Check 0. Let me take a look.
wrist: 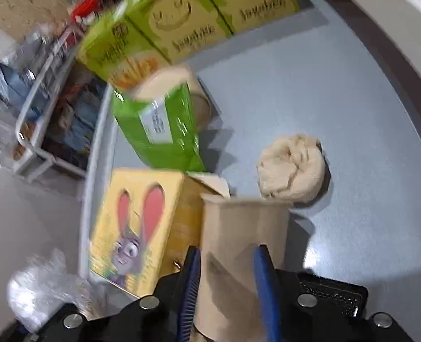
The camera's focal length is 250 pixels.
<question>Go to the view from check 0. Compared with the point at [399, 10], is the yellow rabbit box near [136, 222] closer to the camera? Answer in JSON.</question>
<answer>{"answer": false}</answer>
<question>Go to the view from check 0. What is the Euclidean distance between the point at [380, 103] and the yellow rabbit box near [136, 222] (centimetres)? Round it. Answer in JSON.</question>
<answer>{"answer_cm": 22}</answer>
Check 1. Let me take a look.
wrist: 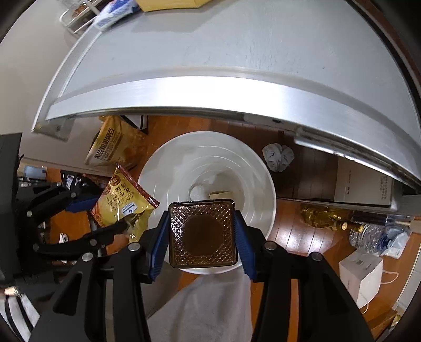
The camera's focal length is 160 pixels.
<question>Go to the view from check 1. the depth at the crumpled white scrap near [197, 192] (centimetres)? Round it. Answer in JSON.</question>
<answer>{"answer_cm": 47}</answer>
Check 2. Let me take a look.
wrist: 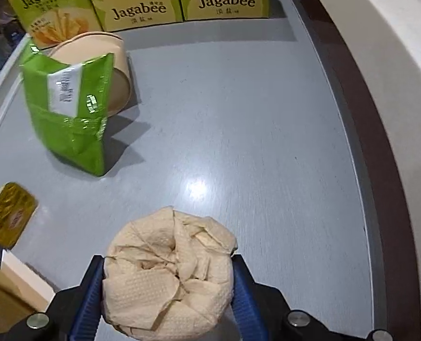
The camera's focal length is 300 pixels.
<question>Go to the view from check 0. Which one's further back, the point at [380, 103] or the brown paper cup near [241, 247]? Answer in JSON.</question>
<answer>{"answer": "point at [380, 103]"}</answer>
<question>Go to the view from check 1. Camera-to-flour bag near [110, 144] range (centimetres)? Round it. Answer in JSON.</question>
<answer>{"answer_cm": 65}</answer>
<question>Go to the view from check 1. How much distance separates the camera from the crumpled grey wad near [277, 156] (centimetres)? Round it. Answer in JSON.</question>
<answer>{"answer_cm": 68}</answer>
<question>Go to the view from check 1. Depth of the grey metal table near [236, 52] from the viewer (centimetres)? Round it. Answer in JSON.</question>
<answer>{"answer_cm": 7}</answer>
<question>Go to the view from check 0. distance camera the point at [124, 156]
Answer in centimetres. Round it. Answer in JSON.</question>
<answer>{"answer_cm": 33}</answer>
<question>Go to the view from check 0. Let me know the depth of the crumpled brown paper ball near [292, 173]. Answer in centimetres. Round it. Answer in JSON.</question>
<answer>{"answer_cm": 17}</answer>
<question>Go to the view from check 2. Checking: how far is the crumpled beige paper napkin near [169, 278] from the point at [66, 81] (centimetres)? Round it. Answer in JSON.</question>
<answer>{"answer_cm": 16}</answer>
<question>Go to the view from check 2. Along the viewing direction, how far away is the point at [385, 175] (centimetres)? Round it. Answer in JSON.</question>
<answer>{"answer_cm": 20}</answer>
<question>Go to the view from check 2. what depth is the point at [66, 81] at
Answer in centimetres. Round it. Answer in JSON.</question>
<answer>{"answer_cm": 18}</answer>
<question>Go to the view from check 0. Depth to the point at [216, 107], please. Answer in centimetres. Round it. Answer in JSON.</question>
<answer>{"answer_cm": 27}</answer>
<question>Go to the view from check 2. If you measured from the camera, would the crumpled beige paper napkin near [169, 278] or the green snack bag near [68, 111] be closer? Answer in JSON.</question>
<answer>{"answer": "crumpled beige paper napkin"}</answer>
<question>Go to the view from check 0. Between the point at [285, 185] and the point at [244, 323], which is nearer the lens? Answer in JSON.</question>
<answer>{"answer": "point at [244, 323]"}</answer>
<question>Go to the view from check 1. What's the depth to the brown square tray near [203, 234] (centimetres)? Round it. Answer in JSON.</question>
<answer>{"answer_cm": 11}</answer>
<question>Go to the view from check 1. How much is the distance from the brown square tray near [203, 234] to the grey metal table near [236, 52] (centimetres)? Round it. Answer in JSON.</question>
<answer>{"answer_cm": 11}</answer>
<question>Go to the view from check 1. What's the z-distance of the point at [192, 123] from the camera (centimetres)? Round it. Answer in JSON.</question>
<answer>{"answer_cm": 85}</answer>
